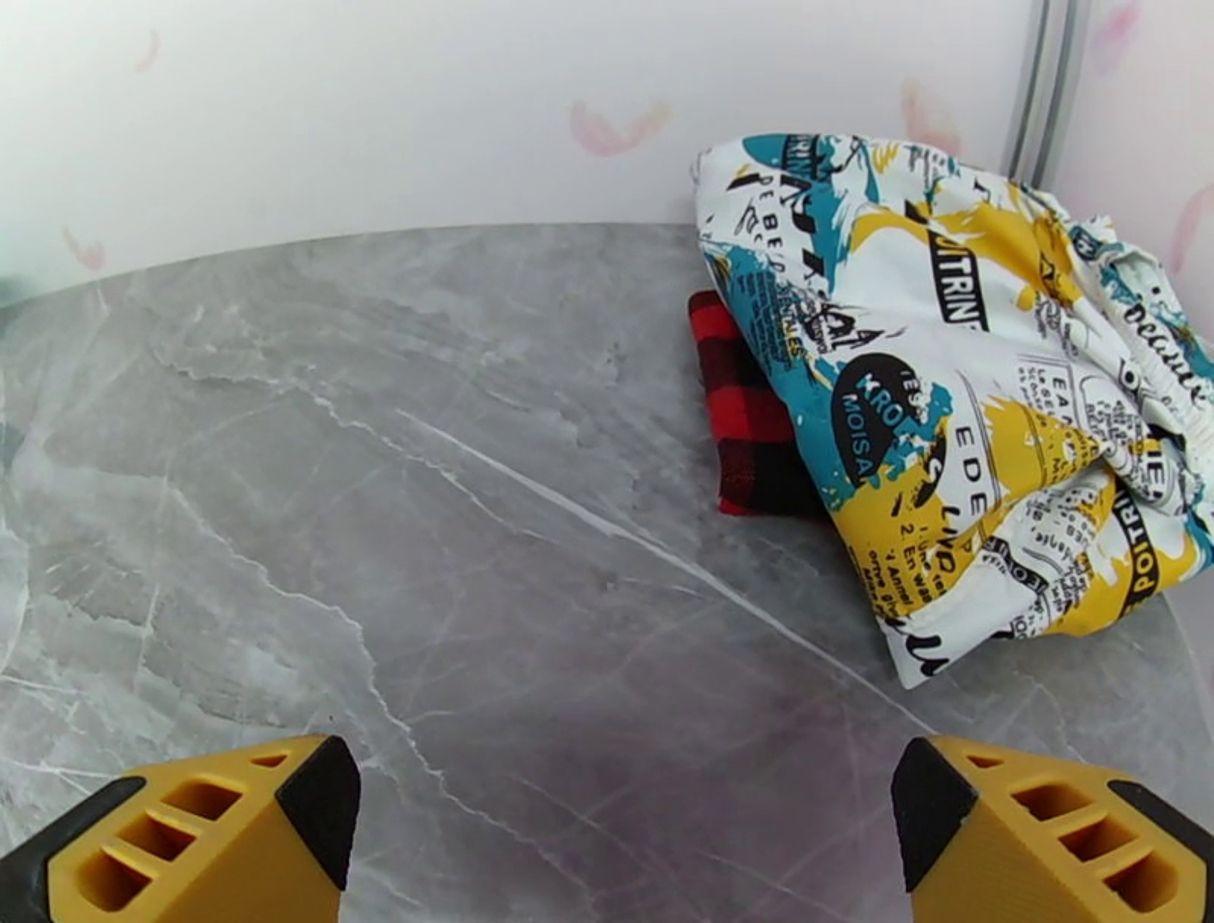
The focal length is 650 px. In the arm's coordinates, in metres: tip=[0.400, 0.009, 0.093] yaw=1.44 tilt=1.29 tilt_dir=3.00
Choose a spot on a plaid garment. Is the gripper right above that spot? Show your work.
Plaid garment: pixel (744, 412)
Where the gripper would land: (623, 871)
Gap right in the picture ≈ 0.043 m
Gap up in the picture ≈ 0.151 m
Picture right, in the arm's axes = (cos(yaw), sin(yaw)) = (cos(1.44), sin(1.44)) = (0.130, 0.991)
Picture up, in the arm's axes = (-sin(yaw), cos(yaw)) = (-0.991, 0.130)
Move = gap right × picture right + gap up × picture up = 0.043 × (0.130, 0.991) + 0.151 × (-0.991, 0.130) = (-0.144, 0.062) m
Goal = tip + move = (0.400, 0.009) + (-0.144, 0.062) = (0.256, 0.071) m
Distance to move = √((-0.144)² + 0.062²) = 0.157 m
Lined up (within 0.02 m)? 0.157 ≥ 0.02, so no
